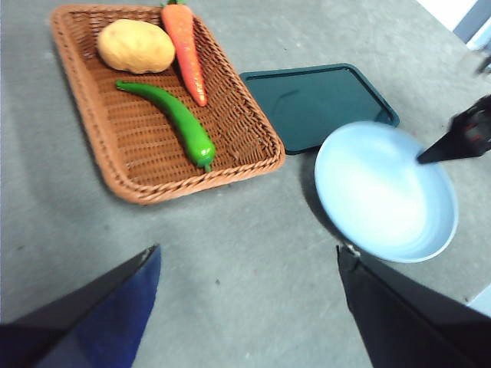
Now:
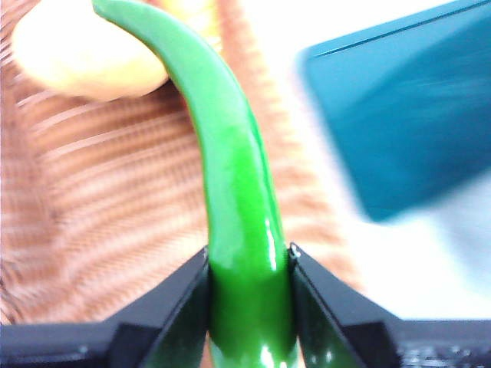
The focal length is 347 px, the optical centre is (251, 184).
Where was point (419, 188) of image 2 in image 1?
[308, 142]
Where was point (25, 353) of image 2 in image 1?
on the gripper
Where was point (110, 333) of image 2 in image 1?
on the gripper
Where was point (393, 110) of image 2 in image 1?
[292, 107]
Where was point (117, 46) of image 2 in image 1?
[155, 39]
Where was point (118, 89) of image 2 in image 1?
[150, 62]
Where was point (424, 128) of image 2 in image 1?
[309, 117]
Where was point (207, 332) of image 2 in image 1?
moved
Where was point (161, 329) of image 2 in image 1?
on the gripper
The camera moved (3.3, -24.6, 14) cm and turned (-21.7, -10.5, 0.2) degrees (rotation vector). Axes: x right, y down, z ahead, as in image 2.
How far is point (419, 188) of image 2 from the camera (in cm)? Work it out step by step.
Match in image 1: (308, 142)
Lens distortion: small
Corrected for the turn = (308, 142) rotated by (21.7, 10.5, -0.2) degrees = (389, -13)
Parallax in y = -13 - 188 = -201 px
Pixels from centre = -13 - 184 = -197 px
Depth = (focal length * move down - pixels from centre * move ahead) / parallax = (347 * (-24.6) - (-197) * 14) / (-201) = (-8536.2 - (-2758)) / (-201) = -5778.2 / (-201) = 28.7 cm
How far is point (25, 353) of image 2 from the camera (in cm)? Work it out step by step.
Match in image 1: it moves with the camera, so can't triangulate
Depth by eye ~ 5.2 cm
